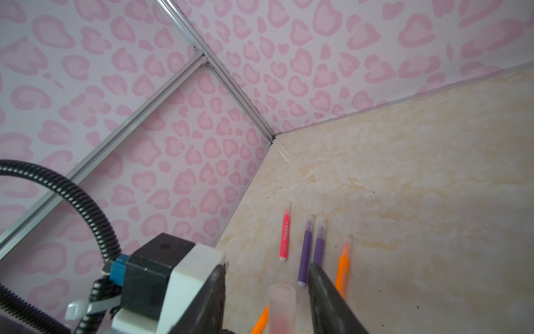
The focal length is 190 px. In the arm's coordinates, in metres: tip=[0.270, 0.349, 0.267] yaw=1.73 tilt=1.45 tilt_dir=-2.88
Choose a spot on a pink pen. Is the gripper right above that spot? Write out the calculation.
Pink pen: pixel (284, 241)
Going straight down, the gripper lands at: (275, 282)
Gap right in the picture ≈ -0.135 m, after correcting for the viewing angle (in raw pixels, the point is right of the landing spot)
Gap up in the picture ≈ 0.202 m
Picture right, in the arm's axes = (cos(yaw), sin(yaw)) = (cos(1.73), sin(1.73)) = (-0.159, 0.987)
Picture up, in the arm's axes = (-sin(yaw), cos(yaw)) = (-0.987, -0.159)
Move = gap right * picture right + gap up * picture up = -0.135 * (-0.159, 0.987) + 0.202 * (-0.987, -0.159) = (-0.178, -0.165) m
Goal = tip + move = (0.270, 0.349) + (-0.178, -0.165) = (0.092, 0.184) m
Distance to move = sqrt((-0.178)^2 + (-0.165)^2) = 0.243 m
Lined up (within 0.02 m)? 0.243 >= 0.02, so no
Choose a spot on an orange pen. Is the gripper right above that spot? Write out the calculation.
Orange pen: pixel (347, 241)
Going straight down, the gripper lands at: (275, 282)
Gap right in the picture ≈ -0.007 m, after correcting for the viewing angle (in raw pixels, the point is right of the landing spot)
Gap up in the picture ≈ 0.152 m
Picture right, in the arm's axes = (cos(yaw), sin(yaw)) = (cos(1.73), sin(1.73)) = (-0.159, 0.987)
Picture up, in the arm's axes = (-sin(yaw), cos(yaw)) = (-0.987, -0.159)
Move = gap right * picture right + gap up * picture up = -0.007 * (-0.159, 0.987) + 0.152 * (-0.987, -0.159) = (-0.149, -0.031) m
Goal = tip + move = (0.270, 0.349) + (-0.149, -0.031) = (0.121, 0.318) m
Distance to move = sqrt((-0.149)^2 + (-0.031)^2) = 0.152 m
Lined up (within 0.02 m)? 0.152 >= 0.02, so no
